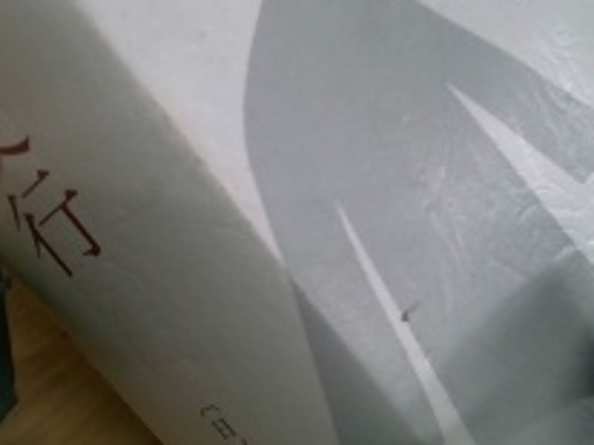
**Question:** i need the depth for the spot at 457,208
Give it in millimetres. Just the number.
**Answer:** 81

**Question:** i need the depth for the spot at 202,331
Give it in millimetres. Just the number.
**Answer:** 81

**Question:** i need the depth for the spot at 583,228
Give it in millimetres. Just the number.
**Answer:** 94

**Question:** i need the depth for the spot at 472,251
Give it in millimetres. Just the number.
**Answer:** 82

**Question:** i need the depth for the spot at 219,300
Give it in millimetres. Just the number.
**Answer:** 78

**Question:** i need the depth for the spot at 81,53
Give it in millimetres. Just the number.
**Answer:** 69

